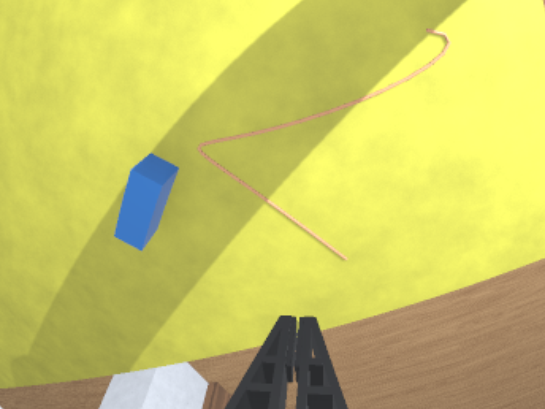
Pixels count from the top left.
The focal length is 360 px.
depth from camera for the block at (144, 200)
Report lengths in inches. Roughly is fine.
Maybe 12 in.

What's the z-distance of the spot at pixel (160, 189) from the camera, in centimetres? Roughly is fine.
Its depth is about 30 cm.

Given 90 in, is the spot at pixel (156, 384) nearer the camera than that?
yes

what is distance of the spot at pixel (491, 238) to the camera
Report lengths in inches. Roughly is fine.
Approximately 13 in.

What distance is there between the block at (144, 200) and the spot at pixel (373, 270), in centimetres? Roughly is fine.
About 24 cm.

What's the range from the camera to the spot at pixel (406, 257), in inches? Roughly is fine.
14 in, roughly.

